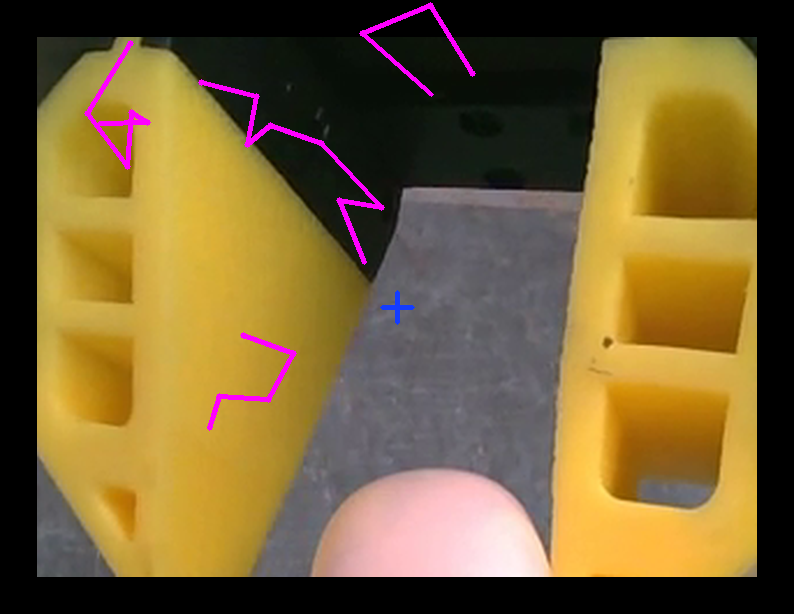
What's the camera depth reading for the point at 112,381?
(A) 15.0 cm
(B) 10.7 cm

B

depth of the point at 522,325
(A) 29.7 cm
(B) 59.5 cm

B

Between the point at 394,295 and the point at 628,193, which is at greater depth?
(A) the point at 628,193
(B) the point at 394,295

B

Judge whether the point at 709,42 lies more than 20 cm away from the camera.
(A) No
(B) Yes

A

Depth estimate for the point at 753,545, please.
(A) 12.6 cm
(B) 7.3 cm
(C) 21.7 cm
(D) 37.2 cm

B

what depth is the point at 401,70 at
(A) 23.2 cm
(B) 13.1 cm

B

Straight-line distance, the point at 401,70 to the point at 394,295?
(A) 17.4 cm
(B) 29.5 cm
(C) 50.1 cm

C

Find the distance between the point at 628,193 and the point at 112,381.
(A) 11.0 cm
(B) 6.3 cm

B

